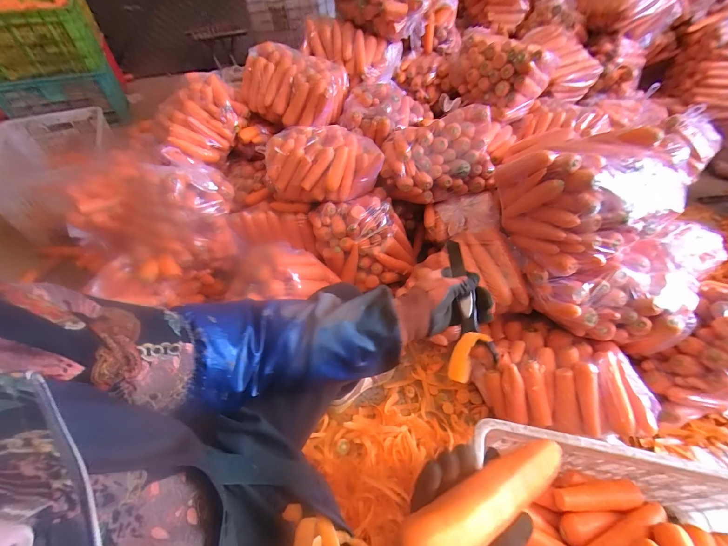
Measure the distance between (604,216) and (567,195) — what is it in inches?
3.07

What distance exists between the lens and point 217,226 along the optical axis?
3.215 feet

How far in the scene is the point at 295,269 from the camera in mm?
886

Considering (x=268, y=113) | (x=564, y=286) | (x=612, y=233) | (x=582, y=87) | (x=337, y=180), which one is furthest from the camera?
(x=582, y=87)

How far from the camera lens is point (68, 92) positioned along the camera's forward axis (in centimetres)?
153.3

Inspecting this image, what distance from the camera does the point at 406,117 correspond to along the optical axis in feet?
3.898

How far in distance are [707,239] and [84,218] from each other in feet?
5.898

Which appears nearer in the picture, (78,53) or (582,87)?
(582,87)

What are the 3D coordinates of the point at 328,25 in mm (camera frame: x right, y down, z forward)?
(-150, -1047, 1334)

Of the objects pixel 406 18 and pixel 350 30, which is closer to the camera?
pixel 406 18

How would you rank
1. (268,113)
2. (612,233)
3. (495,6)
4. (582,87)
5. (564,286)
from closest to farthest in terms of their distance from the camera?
(612,233), (564,286), (268,113), (582,87), (495,6)

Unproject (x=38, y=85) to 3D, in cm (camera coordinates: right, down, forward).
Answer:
(-152.9, -88.4, 148.5)

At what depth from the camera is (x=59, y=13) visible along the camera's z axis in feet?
4.762

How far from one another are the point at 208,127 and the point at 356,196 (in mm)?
553

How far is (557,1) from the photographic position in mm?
1381

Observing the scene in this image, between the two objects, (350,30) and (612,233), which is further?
(350,30)

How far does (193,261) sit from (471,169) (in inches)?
36.10

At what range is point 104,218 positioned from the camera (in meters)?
0.945

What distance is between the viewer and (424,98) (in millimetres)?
1250

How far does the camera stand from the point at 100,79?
159.0cm

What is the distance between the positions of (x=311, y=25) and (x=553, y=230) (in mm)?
1314

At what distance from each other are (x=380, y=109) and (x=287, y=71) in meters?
0.333

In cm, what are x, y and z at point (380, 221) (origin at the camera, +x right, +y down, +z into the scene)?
(5.2, -17.2, 103.4)
